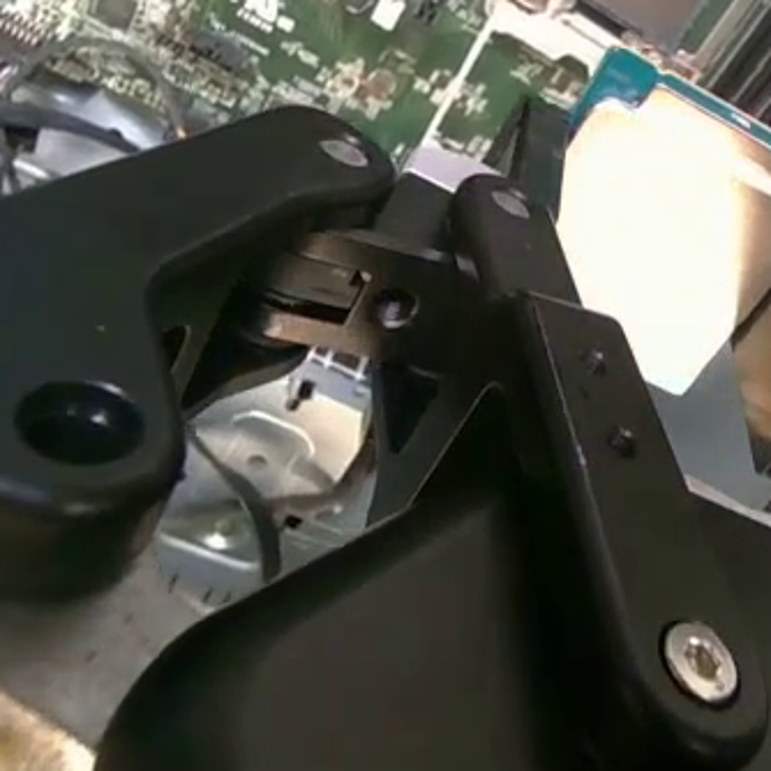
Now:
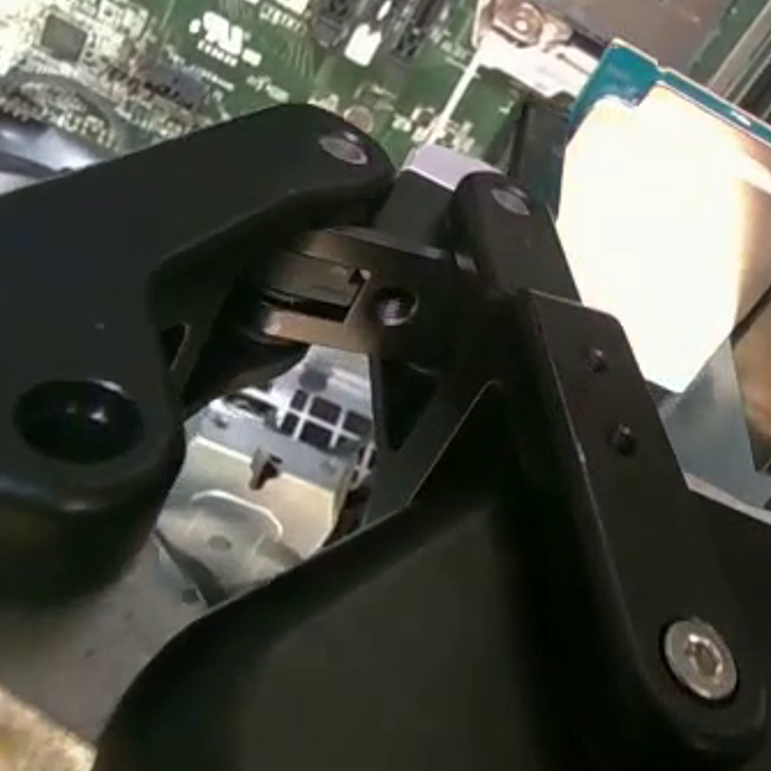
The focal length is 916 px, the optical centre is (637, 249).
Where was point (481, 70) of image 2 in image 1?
[493, 35]
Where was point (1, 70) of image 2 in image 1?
[59, 36]
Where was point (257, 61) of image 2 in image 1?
[290, 27]
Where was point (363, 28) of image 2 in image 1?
out of view
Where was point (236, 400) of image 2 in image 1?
hidden
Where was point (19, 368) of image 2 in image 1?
on the gripper
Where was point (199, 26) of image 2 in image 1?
out of view
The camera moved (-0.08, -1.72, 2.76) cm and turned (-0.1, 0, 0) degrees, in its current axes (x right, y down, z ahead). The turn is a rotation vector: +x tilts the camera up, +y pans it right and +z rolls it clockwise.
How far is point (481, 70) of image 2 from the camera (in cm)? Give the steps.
Match in image 1: (493, 35)
Lens distortion: small
With the camera's turn undone = (493, 35) rotated by (0.1, 0, 0) degrees = (493, 33)
Parallax in y = 33 - 70 = -37 px
Pixels from centre = 33 - 249 = -216 px
Depth = (focal length * move down - pixels from centre * move ahead) / parallax = (916 * (-1.72) - (-216) * 2.76) / (-37) = (-1575.52 - (-596.16)) / (-37) = -979.36 / (-37) = 26.5 cm
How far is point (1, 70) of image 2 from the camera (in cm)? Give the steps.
Match in image 1: (59, 36)
Lens distortion: too large to triangulate
Estimated depth: about 26.3 cm
